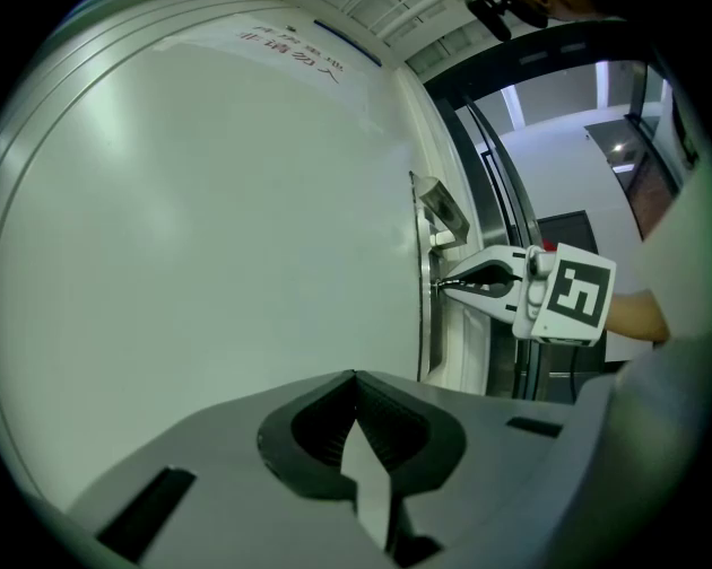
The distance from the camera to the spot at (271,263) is eleven centimetres.
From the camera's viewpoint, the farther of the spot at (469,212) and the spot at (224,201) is the spot at (469,212).
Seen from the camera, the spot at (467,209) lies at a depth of thirty-one centimetres.
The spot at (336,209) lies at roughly fifteen centimetres from the camera.
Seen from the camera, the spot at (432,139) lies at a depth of thirty-four centimetres.
